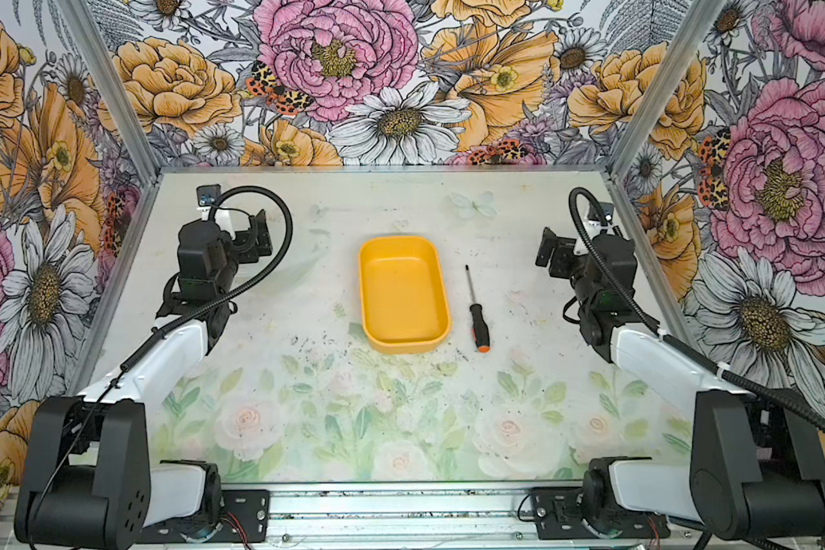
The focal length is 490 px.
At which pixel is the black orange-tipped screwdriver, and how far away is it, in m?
(482, 338), 0.924 m
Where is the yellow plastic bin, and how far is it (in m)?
(405, 307), 0.978 m
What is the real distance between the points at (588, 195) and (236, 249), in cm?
52.4
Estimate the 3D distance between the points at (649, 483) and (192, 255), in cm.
62.9
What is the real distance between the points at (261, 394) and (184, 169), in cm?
65.4
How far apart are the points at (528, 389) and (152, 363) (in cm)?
65.5
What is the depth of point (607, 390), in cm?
88.4
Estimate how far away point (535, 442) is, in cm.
82.8
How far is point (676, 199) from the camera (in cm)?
105.8
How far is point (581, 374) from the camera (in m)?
0.906
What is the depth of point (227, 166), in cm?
127.9
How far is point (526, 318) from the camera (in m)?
0.981
